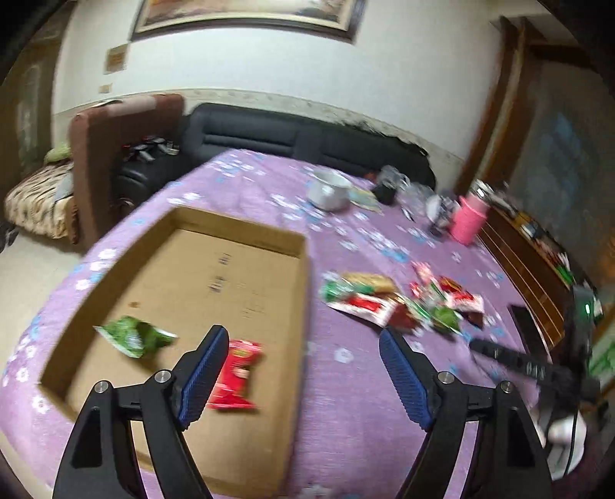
<question>Discarding the one that sits lower in the picture, which of the green pea packet seen at 133,336 or the white mug is kept?
(A) the green pea packet (B) the white mug</question>
<answer>B</answer>
<question>In normalised coordinates running from -1 at the right edge to +1 at the left edge, is the cardboard box seen at 201,269's horizontal coordinate negative or positive?
(A) negative (B) positive</question>
<answer>B</answer>
<question>If a zoomed-in crop is centered on the white mug and I want it on the green pea packet seen at 133,336 instead, which way do I slide the crop, left or right?
(A) left (B) right</question>
<answer>A</answer>
<question>Working rightmost-first in the camera view, which should be grasped before the other, the white mug or the green pea packet seen at 133,336?
(A) the white mug (B) the green pea packet</question>
<answer>A</answer>
<question>If the true camera distance of the white mug were mistakenly recorded as the distance of the green pea packet seen at 133,336, would the recorded value for the green pea packet seen at 133,336 be too high or too low?
(A) too high (B) too low</question>
<answer>A</answer>
